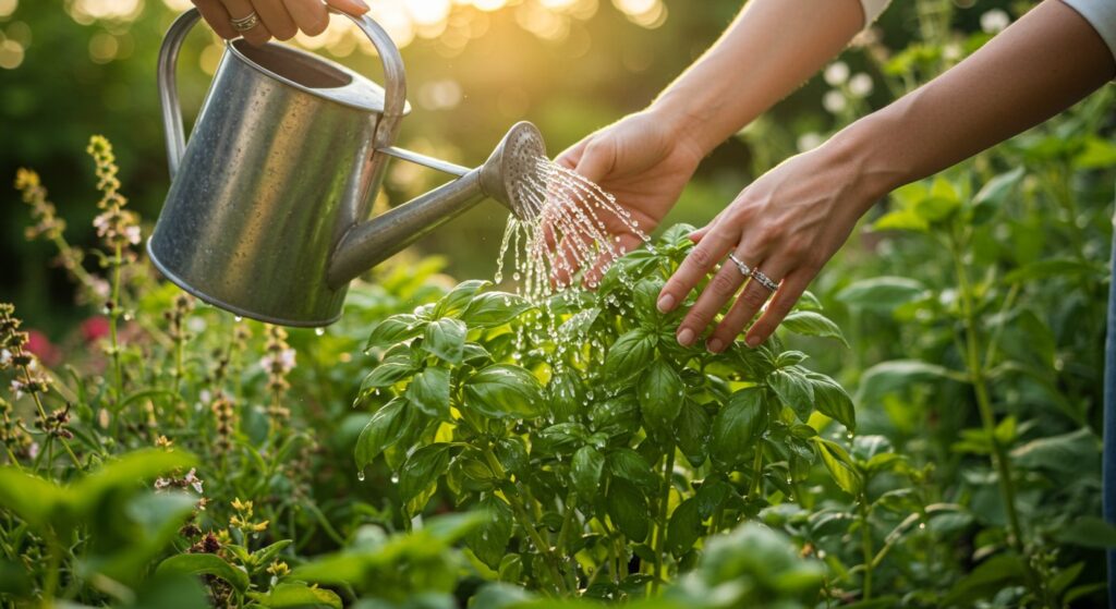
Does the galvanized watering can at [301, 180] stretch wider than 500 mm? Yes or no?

No

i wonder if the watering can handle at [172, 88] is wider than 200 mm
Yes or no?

No

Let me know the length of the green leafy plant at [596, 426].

309 mm

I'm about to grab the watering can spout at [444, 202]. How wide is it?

58 mm

